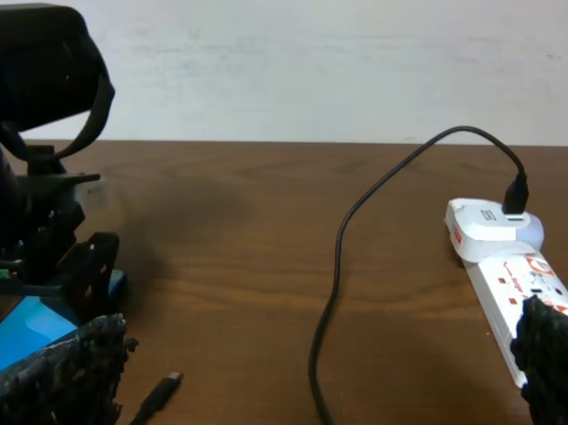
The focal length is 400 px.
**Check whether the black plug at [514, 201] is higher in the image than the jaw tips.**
yes

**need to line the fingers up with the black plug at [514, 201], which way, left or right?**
right

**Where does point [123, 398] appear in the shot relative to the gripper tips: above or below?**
below

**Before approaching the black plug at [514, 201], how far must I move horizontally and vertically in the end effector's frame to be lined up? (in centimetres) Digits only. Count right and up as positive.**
(16.6, -5.9)

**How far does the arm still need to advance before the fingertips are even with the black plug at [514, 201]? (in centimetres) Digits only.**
22.0

